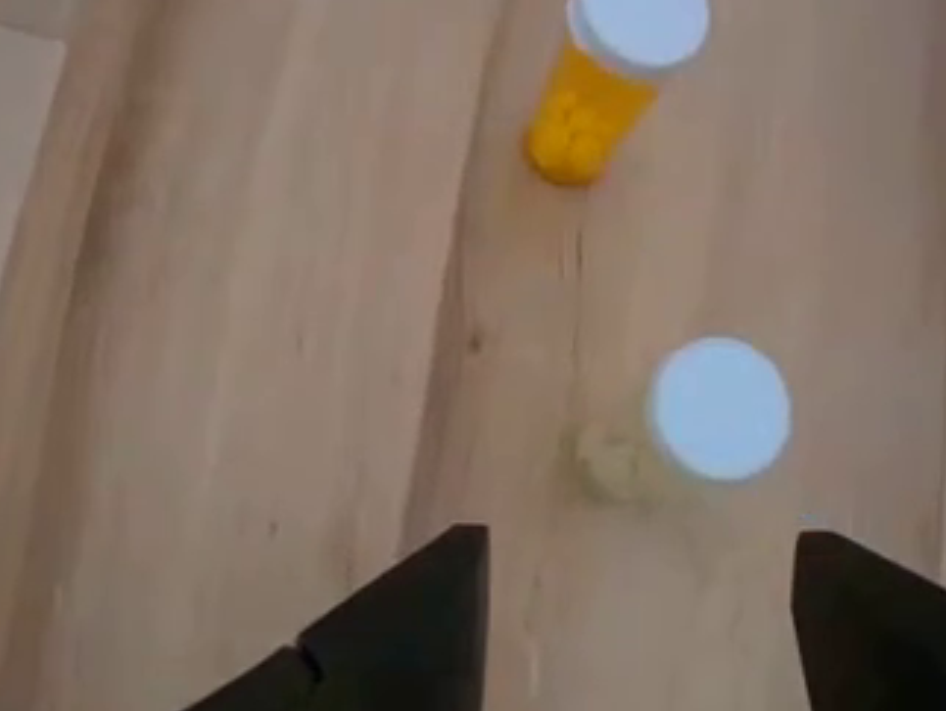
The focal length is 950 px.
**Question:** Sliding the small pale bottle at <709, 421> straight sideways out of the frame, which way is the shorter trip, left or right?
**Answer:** right

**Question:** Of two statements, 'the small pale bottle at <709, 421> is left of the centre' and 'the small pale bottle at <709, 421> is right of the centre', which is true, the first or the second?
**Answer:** the second

